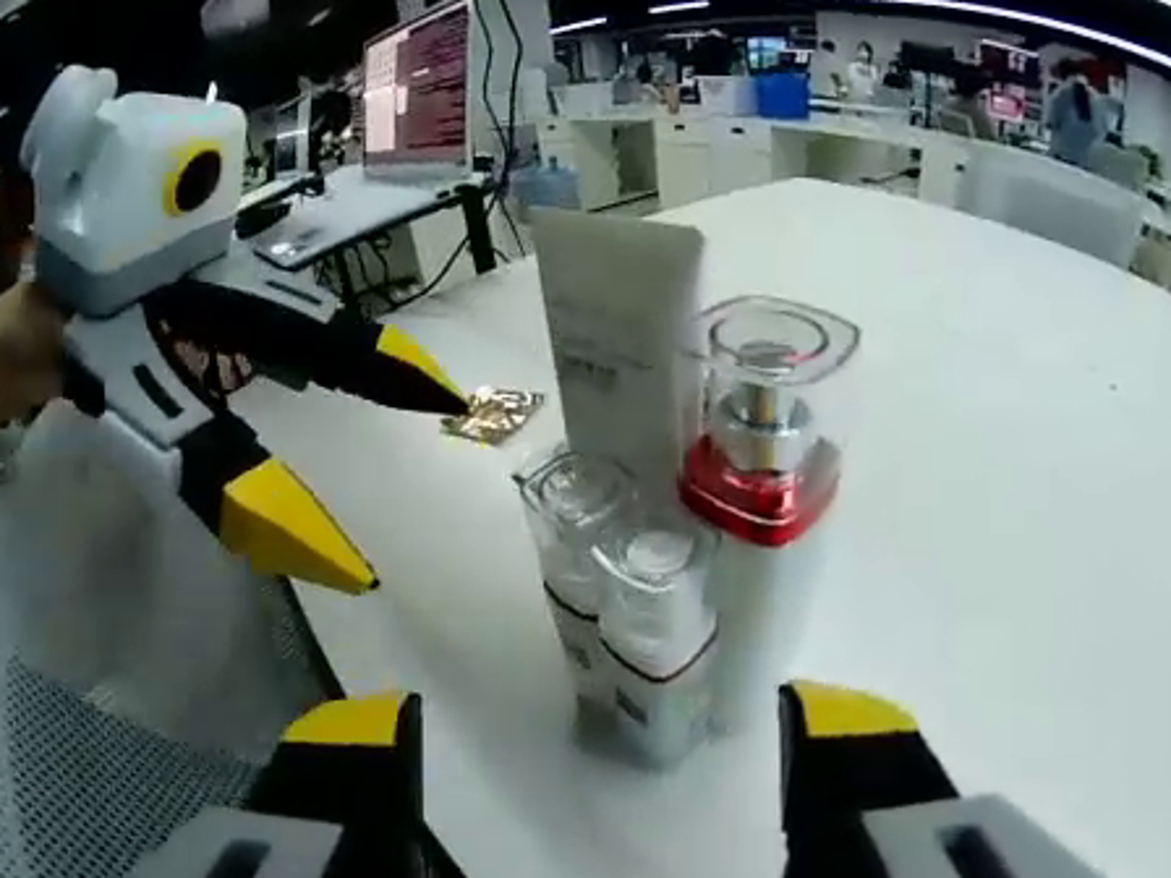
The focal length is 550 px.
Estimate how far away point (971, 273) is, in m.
0.569
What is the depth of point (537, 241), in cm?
15.3
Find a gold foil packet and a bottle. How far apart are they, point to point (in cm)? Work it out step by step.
Gold foil packet: at (497, 411), depth ≈ 41.1 cm
Bottle: at (759, 469), depth ≈ 12.8 cm
Gap in the image plane ≈ 12.0 cm
Depth gap = 41.1 - 12.8 = 28.3 cm
Distance = √(gap in the image plane² + depth gap²) = √(12.0² + 28.3²) = 30.7 cm
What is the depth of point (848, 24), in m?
3.679
